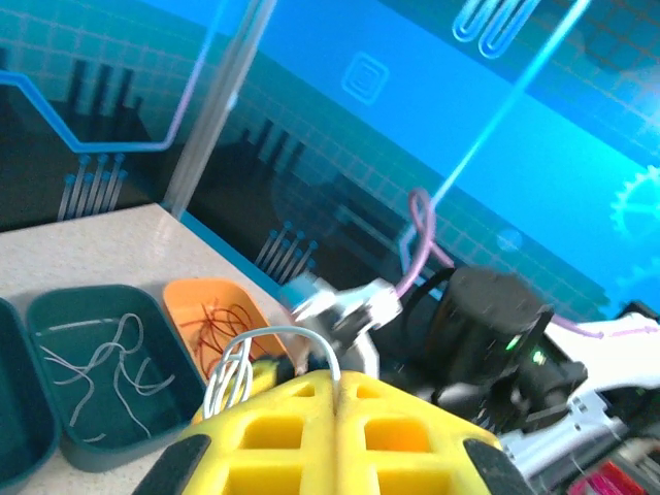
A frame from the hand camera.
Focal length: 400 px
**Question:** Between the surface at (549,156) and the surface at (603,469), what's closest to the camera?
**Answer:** The surface at (549,156) is closer.

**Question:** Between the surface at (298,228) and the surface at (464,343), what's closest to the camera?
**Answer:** The surface at (464,343) is closer.

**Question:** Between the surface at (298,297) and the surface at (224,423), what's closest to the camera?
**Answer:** The surface at (224,423) is closer.

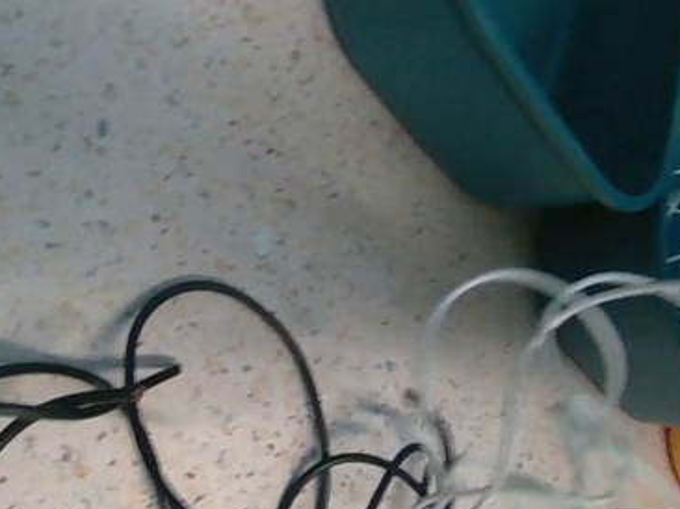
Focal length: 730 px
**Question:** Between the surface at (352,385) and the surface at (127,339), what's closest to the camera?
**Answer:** The surface at (127,339) is closer.

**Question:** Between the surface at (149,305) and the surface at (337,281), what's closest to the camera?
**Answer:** The surface at (149,305) is closer.

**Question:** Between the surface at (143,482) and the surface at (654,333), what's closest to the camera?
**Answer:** The surface at (143,482) is closer.

